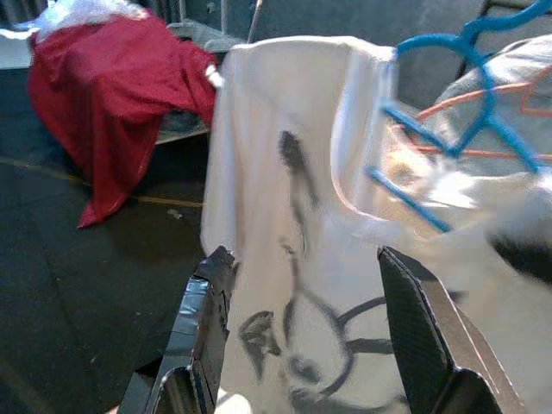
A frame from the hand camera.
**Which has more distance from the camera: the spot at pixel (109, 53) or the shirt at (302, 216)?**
The spot at pixel (109, 53).

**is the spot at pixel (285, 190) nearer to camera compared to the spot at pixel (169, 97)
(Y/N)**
Y.

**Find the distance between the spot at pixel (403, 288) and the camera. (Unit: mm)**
Approx. 89 mm.

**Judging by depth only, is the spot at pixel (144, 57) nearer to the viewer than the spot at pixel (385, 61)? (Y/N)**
N.

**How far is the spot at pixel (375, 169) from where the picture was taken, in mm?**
Approx. 235 mm.

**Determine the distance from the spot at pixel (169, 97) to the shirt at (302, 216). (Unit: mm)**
Approx. 815 mm.

